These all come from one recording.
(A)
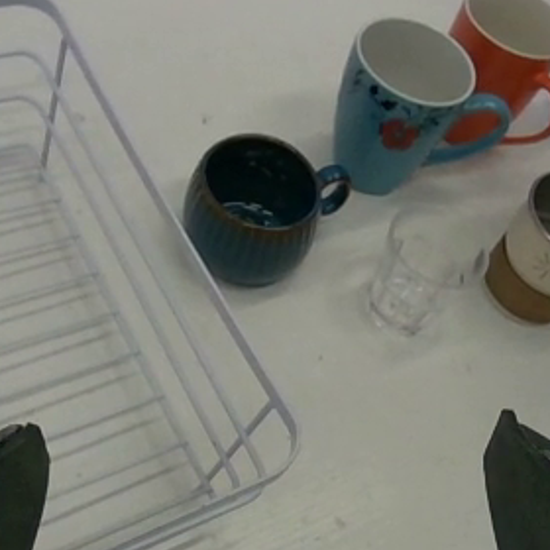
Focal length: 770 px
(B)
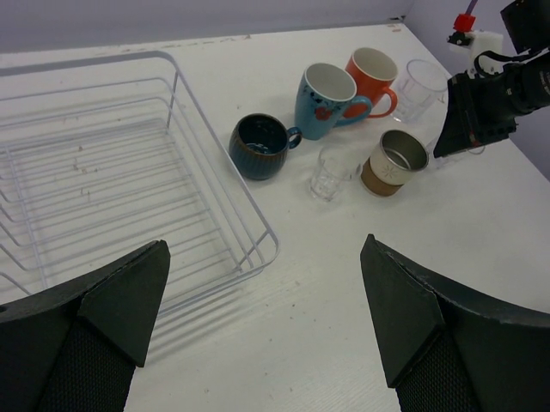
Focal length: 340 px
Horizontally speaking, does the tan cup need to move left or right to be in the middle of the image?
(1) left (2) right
1
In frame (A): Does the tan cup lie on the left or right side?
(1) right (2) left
1
